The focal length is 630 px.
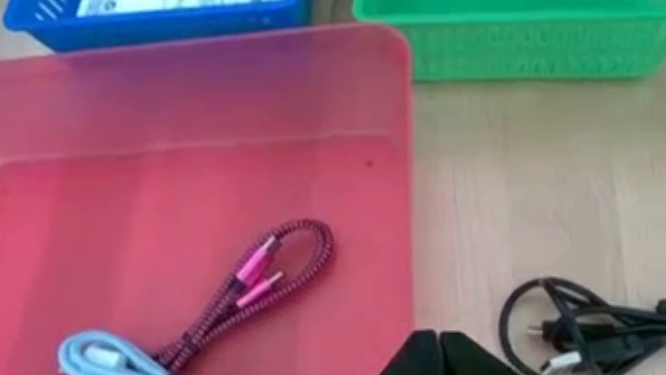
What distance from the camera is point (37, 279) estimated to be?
0.314 m

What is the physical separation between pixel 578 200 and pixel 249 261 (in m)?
0.151

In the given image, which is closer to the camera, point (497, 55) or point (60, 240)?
point (497, 55)

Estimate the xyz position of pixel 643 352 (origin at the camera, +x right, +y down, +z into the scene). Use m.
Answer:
(0.122, 0.064, 0.233)

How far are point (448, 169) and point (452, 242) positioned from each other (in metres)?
0.039

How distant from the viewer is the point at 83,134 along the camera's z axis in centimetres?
33.4

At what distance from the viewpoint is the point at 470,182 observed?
0.970 ft

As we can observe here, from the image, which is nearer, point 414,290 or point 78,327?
point 414,290

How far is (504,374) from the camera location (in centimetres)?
8.3

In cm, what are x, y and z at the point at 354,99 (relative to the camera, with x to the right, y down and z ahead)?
(1.1, -4.1, 30.3)

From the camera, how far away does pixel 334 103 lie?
0.305m

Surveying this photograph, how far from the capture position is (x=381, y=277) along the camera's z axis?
0.280 meters

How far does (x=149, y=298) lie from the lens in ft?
0.975

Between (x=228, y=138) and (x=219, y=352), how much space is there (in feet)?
0.370

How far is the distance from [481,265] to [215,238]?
128 millimetres

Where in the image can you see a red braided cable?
[232,296]

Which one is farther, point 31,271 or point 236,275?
point 31,271

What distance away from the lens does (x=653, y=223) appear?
26.8 cm
